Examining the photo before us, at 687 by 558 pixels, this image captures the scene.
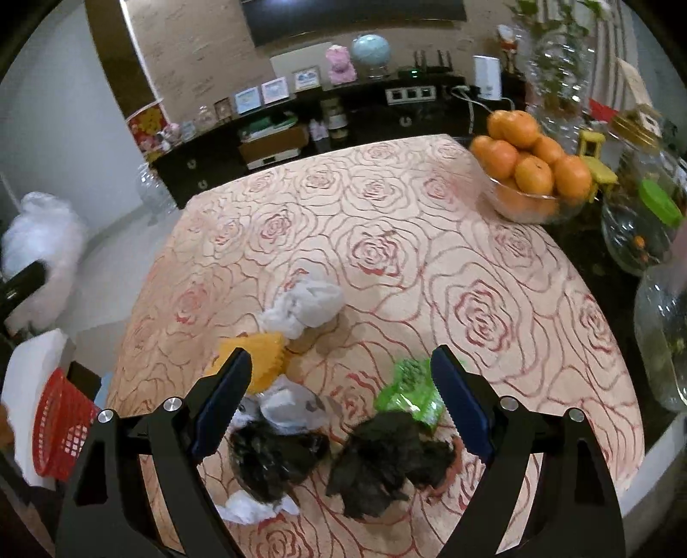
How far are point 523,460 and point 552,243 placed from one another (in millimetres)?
313

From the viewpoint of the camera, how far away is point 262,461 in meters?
0.142

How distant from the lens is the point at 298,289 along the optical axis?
0.812 ft

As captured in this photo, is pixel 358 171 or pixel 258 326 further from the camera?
pixel 358 171

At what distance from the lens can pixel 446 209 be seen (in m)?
0.333

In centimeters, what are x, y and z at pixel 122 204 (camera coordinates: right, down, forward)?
(-194.1, -69.2, 167.6)

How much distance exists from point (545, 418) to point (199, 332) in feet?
1.093

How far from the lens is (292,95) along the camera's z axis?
1.017 metres

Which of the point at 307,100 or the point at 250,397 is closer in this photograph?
the point at 250,397

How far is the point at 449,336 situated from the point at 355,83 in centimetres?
120.8

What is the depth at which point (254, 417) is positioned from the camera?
0.167 m

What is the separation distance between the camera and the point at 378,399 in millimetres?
197

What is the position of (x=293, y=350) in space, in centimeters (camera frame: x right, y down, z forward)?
(-4.7, 6.5, 25.0)

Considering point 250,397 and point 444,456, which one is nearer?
point 444,456

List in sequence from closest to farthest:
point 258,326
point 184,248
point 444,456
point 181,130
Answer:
point 444,456, point 258,326, point 184,248, point 181,130

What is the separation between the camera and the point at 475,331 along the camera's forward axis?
0.718 ft

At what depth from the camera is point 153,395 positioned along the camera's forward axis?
0.788 feet

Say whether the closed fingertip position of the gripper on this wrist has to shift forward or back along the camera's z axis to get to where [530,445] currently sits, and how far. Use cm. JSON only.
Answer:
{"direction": "back", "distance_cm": 8.0}

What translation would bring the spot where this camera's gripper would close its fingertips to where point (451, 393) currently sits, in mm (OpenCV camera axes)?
(41, 6, -39)

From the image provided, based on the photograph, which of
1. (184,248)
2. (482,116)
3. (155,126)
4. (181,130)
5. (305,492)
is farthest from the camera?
(155,126)

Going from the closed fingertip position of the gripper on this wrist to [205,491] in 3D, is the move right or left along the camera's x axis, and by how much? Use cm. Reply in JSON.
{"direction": "left", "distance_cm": 3.3}

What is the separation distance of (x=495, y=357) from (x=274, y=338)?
20.0 cm

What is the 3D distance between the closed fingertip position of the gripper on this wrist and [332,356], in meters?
0.112

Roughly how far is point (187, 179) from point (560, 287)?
158.6cm

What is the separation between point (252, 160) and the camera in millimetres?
1247

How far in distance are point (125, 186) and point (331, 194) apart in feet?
7.295

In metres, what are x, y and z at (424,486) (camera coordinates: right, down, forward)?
(0.050, 0.121, 0.117)
